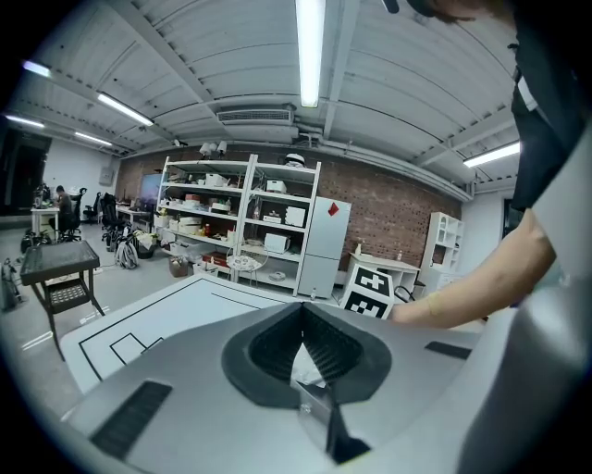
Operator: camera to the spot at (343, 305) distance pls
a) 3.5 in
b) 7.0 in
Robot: b) 7.0 in
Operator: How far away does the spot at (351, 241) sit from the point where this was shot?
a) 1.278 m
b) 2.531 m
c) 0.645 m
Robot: b) 2.531 m
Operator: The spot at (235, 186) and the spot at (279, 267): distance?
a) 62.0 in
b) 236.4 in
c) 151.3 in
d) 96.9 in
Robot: a) 62.0 in
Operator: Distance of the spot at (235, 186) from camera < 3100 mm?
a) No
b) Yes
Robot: b) Yes
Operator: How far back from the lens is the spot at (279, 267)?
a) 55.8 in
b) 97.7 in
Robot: b) 97.7 in
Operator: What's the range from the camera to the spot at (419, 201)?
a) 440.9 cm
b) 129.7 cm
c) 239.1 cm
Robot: c) 239.1 cm
